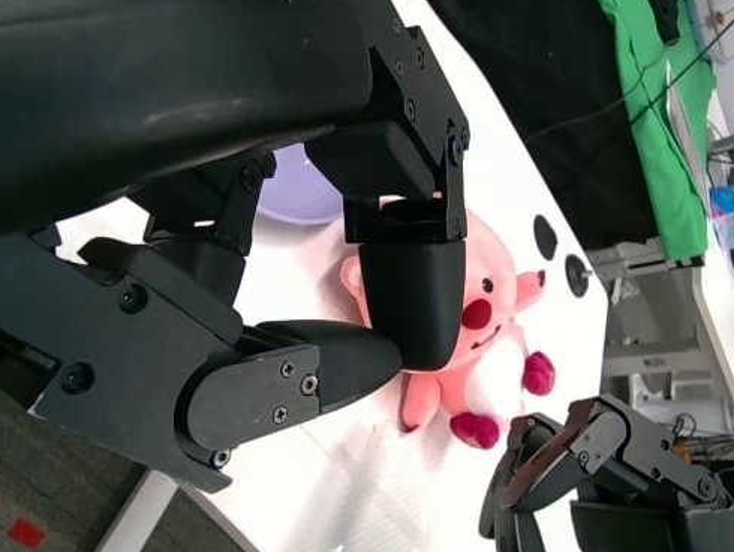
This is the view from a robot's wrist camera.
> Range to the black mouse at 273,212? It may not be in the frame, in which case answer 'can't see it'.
can't see it
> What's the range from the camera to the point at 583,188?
roughly 1.095 metres
